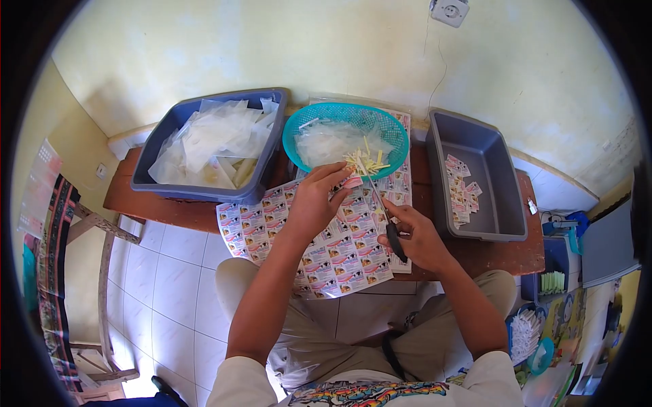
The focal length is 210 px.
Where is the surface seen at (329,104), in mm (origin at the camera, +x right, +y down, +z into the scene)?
(1, -323, 571)

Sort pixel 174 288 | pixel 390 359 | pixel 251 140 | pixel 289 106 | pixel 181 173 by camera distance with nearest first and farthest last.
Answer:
pixel 390 359 → pixel 181 173 → pixel 251 140 → pixel 289 106 → pixel 174 288

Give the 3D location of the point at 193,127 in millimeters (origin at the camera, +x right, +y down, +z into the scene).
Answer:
(-427, -266, 516)

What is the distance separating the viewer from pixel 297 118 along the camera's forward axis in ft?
1.713

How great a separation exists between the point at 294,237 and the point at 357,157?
312 mm

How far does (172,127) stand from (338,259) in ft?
2.422

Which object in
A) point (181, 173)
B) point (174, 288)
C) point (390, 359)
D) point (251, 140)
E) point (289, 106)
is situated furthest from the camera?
point (174, 288)

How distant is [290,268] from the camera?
0.316m

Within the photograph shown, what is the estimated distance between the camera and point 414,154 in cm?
60.0

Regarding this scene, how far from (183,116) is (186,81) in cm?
13.4

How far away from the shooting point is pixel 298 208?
327mm

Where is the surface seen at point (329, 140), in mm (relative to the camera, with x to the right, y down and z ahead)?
(1, -186, 523)

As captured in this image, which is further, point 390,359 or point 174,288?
point 174,288

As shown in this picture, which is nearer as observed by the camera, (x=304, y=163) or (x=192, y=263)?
(x=304, y=163)

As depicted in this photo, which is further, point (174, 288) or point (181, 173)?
point (174, 288)

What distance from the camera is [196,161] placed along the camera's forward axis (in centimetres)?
43.9

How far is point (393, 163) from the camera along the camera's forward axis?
1.611ft

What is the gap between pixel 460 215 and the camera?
0.515 meters

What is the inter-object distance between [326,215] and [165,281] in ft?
3.068

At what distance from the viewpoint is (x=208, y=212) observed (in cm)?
53.4

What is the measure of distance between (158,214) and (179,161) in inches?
8.38

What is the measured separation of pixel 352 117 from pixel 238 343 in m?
0.629

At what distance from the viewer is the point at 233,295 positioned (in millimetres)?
343
